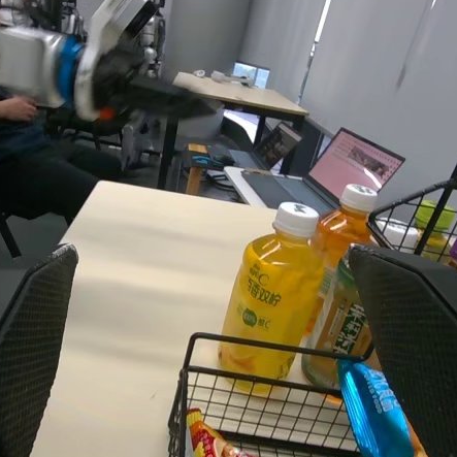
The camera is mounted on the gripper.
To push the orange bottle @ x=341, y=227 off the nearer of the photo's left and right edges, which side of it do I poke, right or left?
left
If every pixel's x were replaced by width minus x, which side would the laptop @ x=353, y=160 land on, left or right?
left
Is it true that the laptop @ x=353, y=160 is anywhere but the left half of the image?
yes
